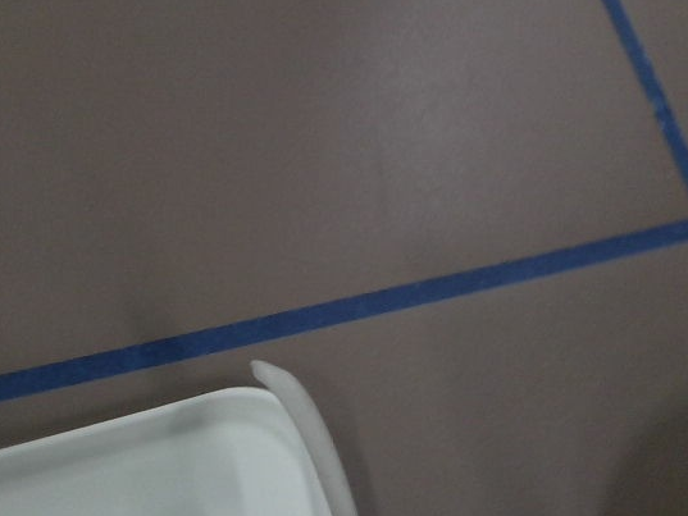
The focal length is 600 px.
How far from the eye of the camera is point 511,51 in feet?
0.961

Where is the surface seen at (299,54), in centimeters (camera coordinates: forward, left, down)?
(27.7, 2.1, -9.4)

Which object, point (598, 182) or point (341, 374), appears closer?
point (341, 374)

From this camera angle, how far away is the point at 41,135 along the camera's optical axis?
0.248 metres

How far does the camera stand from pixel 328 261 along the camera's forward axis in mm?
247

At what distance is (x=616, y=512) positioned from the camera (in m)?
0.232

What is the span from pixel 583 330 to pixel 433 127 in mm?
110

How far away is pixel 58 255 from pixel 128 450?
82 mm

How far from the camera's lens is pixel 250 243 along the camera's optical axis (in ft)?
0.805

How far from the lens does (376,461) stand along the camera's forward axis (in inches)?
8.86

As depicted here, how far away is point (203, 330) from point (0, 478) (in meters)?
0.087

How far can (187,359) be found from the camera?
0.227 metres

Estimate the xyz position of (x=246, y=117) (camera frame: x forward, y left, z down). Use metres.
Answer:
(0.263, 0.043, -0.062)

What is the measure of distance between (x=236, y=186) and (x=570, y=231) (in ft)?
0.483

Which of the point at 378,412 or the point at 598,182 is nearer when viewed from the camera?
the point at 378,412

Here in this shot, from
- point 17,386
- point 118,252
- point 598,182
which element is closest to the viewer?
point 17,386

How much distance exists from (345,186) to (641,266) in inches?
5.30

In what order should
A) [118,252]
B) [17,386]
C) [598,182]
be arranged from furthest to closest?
[598,182] → [118,252] → [17,386]

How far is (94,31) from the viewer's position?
0.266 meters

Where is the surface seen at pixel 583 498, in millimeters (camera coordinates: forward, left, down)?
(232, -93, 93)

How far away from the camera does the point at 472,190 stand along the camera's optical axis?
267 mm
